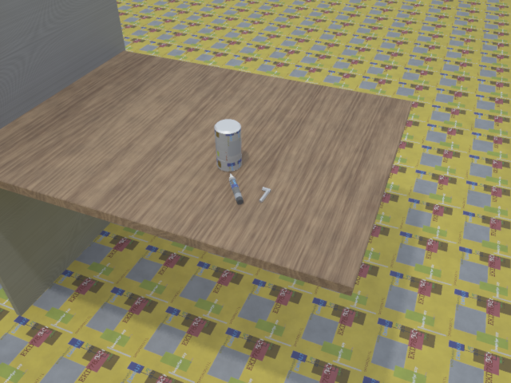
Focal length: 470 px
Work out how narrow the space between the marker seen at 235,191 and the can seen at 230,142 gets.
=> Approximately 0.016 metres.
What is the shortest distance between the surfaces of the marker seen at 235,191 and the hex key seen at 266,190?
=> Approximately 0.037 metres.
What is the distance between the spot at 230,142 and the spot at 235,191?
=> Approximately 0.124 metres.
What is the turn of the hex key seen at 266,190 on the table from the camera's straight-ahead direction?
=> Approximately 26 deg.
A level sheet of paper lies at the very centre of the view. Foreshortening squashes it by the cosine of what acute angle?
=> Approximately 51 deg.
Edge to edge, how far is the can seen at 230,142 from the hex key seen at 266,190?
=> Approximately 0.101 metres.
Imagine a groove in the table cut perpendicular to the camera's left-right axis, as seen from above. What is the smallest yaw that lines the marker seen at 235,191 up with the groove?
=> Approximately 14 deg.
